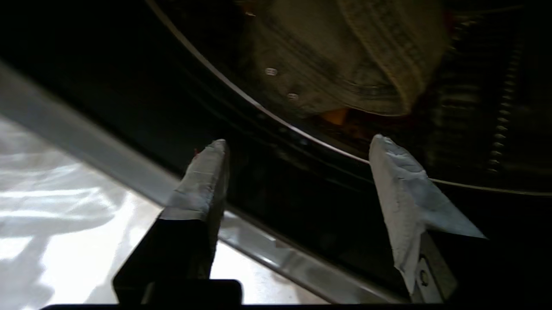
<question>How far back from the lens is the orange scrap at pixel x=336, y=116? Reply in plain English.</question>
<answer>The distance from the camera to the orange scrap at pixel x=336, y=116 comes out to 27.4 cm.</answer>
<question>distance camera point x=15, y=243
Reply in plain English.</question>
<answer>The camera is separated from point x=15, y=243 by 52.4 cm.</answer>
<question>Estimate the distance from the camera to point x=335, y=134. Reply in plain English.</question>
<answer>Looking through the camera, point x=335, y=134 is about 26.3 cm away.</answer>
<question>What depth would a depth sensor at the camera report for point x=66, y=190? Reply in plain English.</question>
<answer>The estimated depth of point x=66, y=190 from the camera is 55.3 cm.</answer>
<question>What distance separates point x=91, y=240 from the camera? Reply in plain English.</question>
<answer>The depth of point x=91, y=240 is 54.0 cm.</answer>
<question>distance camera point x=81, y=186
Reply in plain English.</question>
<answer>The picture puts point x=81, y=186 at a depth of 55.8 cm.</answer>
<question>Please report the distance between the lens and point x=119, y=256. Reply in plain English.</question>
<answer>In camera coordinates, point x=119, y=256 has a depth of 53.8 cm.</answer>
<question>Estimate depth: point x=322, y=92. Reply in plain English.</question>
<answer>Point x=322, y=92 lies at roughly 25.3 cm from the camera.</answer>
